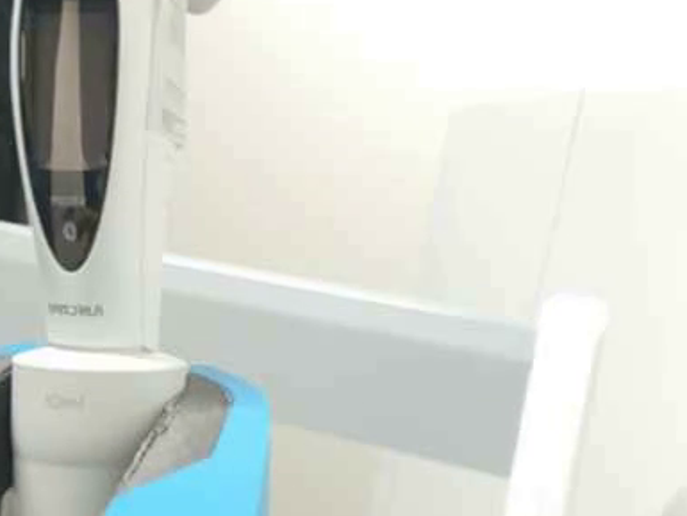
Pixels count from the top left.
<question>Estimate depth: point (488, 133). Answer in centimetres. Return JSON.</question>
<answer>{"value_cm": 46.0}</answer>
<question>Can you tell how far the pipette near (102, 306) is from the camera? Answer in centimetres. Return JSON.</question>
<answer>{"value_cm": 12.2}</answer>
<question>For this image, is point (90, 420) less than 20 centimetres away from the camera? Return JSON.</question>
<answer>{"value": true}</answer>
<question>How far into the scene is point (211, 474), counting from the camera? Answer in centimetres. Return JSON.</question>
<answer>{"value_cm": 9.4}</answer>
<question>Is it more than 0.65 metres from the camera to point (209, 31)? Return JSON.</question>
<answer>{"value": true}</answer>
